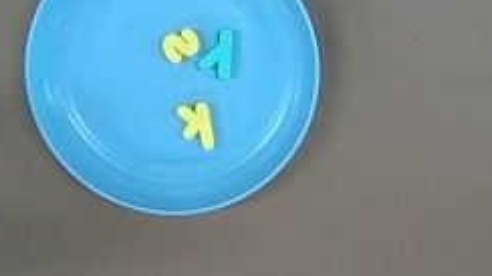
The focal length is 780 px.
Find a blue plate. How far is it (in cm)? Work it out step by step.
Location: (107, 93)
Edges: (27, 70), (319, 70)
Apparent size = 319 − 27 = 292 px
Physical size ≈ 19.7 cm
Depth = focal length × physical size ÷ apparent size = 780 × 19.7 ÷ 292 = 52.6 cm
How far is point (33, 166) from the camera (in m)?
0.560
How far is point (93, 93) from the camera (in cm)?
54.5
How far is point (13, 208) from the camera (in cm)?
56.5
